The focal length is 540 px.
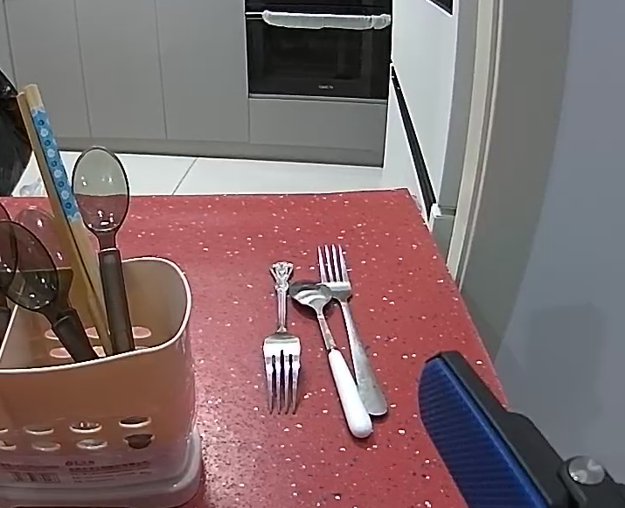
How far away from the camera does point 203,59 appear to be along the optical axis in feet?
6.208

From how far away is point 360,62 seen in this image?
6.093 ft

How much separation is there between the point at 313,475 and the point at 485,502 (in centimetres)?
25.0

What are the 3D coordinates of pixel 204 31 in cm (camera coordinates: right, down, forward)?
(-37.8, -82.1, 183.3)

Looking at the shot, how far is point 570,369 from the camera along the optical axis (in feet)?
1.875

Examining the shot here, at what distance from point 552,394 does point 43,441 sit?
56.5cm

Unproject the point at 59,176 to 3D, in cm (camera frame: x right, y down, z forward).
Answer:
(-13.4, -4.1, 26.2)

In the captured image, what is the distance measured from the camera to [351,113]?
6.449 ft

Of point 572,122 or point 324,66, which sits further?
point 324,66

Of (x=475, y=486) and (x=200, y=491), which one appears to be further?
(x=200, y=491)

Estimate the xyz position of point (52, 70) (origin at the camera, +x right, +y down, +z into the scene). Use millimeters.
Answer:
(-1061, -766, 1954)

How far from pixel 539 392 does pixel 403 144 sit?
601mm

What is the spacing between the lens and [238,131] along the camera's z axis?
2.039m

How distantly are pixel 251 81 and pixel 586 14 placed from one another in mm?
1668

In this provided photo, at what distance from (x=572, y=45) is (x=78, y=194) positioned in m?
0.409

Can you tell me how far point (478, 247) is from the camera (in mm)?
521

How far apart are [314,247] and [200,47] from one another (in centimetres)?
158.2

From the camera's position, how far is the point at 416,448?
13.21 inches

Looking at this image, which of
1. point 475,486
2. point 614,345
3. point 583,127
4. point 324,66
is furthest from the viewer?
point 324,66

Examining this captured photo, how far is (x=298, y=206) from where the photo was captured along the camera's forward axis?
61.3 centimetres

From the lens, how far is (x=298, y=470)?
31.9 cm

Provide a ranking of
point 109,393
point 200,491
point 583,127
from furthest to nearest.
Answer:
point 583,127, point 200,491, point 109,393

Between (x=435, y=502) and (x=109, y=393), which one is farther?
(x=435, y=502)
